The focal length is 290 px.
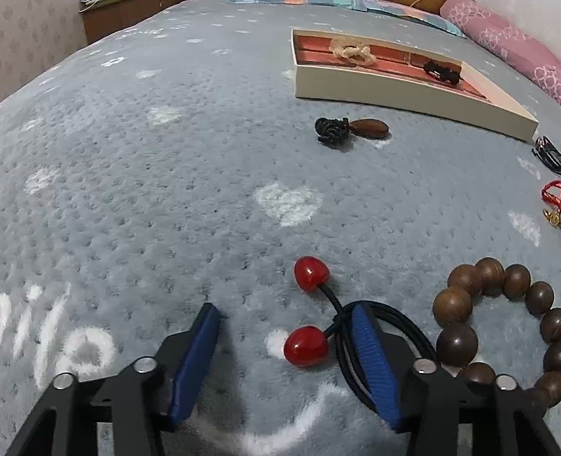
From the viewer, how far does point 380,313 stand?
0.375ft

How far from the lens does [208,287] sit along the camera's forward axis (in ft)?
0.407

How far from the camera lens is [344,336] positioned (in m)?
0.103

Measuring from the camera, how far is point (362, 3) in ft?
3.817

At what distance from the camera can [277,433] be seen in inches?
3.23

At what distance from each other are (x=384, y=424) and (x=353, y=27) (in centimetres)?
90.7

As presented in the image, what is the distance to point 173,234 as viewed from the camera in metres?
0.144

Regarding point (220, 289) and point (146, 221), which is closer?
point (220, 289)

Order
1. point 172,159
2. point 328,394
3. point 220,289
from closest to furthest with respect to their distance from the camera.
point 328,394, point 220,289, point 172,159

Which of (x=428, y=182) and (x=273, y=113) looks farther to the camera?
(x=273, y=113)

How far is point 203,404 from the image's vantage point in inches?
3.46

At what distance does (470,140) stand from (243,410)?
12.12 inches

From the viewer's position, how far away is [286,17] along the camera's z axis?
0.744 meters

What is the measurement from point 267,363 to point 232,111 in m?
0.215

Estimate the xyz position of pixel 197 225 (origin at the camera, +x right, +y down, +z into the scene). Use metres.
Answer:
(-0.044, -0.001, 0.150)

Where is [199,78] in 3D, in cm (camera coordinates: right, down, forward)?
(-9.5, -17.6, 30.5)

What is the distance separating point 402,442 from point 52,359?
143mm

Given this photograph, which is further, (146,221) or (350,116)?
(350,116)

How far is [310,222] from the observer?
160mm

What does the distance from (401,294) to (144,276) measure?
12.1 cm

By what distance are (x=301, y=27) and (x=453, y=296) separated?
0.722m

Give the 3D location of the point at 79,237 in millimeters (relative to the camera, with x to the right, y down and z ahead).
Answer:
(-112, 5, 136)

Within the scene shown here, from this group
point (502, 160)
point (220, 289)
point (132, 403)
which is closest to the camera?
point (132, 403)
